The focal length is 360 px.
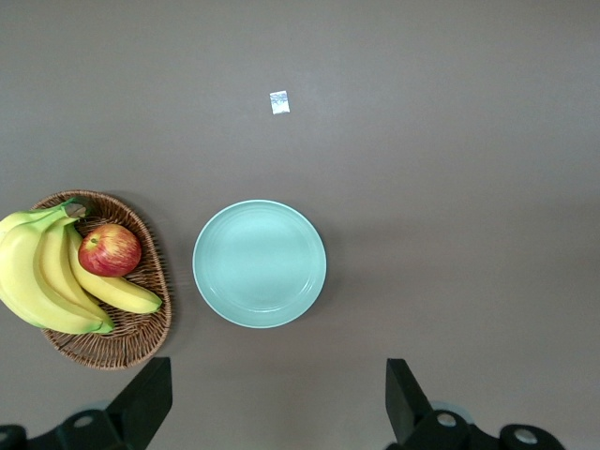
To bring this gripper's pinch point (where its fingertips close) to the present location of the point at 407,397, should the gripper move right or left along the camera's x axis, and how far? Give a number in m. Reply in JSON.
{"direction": "right", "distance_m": 0.045}

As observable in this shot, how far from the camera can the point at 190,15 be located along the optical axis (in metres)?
0.502

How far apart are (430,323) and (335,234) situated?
21.5cm

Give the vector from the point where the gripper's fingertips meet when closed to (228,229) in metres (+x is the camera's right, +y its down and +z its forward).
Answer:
(-0.102, -0.062, 0.385)

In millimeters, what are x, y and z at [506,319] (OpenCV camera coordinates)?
(330, 146, 585)

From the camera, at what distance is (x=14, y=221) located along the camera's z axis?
44.9cm

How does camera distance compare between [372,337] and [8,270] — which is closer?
[8,270]

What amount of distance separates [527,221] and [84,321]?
2.158 ft

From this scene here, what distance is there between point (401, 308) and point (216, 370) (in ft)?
1.052

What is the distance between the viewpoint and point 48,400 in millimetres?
609

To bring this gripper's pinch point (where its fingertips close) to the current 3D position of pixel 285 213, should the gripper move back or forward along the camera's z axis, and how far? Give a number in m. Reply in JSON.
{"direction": "forward", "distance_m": 0.376}

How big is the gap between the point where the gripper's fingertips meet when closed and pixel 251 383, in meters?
0.487

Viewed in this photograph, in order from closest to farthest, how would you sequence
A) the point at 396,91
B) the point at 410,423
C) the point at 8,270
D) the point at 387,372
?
the point at 410,423
the point at 387,372
the point at 8,270
the point at 396,91

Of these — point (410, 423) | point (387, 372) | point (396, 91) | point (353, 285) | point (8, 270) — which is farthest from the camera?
point (353, 285)

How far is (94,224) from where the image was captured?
54.1cm

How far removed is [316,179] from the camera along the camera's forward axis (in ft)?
1.781

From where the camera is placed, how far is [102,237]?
19.11 inches

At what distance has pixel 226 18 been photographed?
19.79 inches

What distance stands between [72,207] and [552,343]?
0.752 metres

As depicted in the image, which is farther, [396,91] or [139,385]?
[396,91]

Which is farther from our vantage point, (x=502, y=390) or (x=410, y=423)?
(x=502, y=390)

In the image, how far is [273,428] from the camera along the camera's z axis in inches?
24.39

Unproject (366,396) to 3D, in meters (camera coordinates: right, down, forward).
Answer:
(0.106, 0.281, 0.608)

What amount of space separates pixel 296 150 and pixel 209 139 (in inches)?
5.07

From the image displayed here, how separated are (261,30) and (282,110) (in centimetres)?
11.2

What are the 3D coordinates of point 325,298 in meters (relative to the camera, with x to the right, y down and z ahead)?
(0.036, 0.110, 0.577)

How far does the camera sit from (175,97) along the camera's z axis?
521mm
